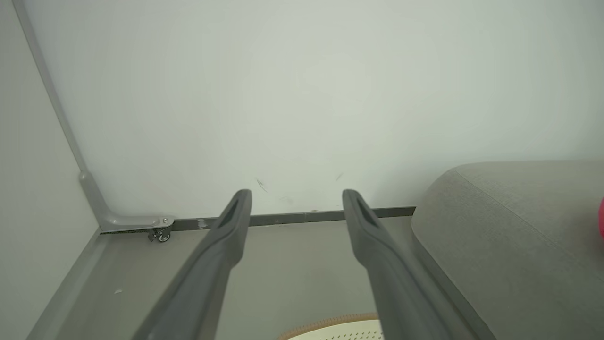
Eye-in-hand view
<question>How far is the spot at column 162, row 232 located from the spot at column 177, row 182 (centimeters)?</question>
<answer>Just about 18.4 cm.</answer>
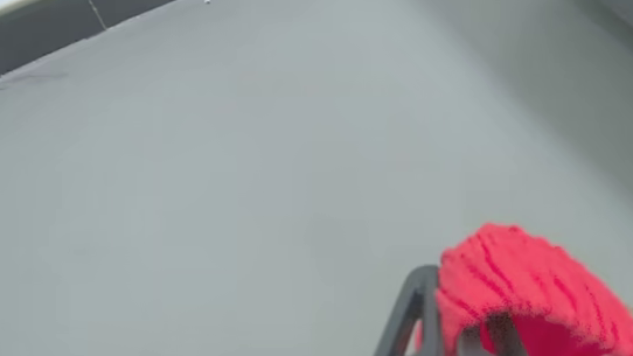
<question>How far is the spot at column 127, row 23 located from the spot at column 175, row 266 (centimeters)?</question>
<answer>Just about 26.4 cm.</answer>
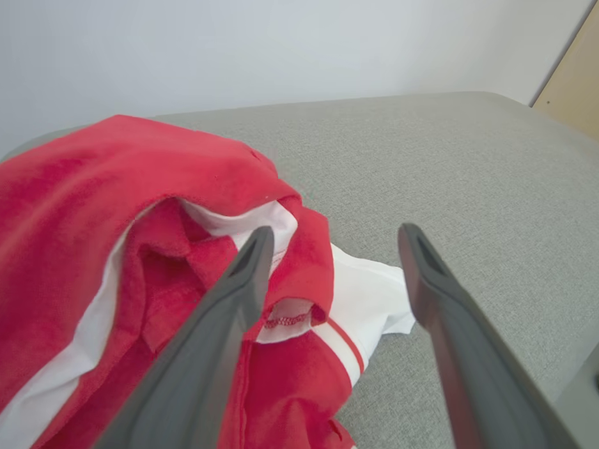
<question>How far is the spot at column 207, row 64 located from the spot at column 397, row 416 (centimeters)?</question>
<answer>Just about 65.0 cm.</answer>
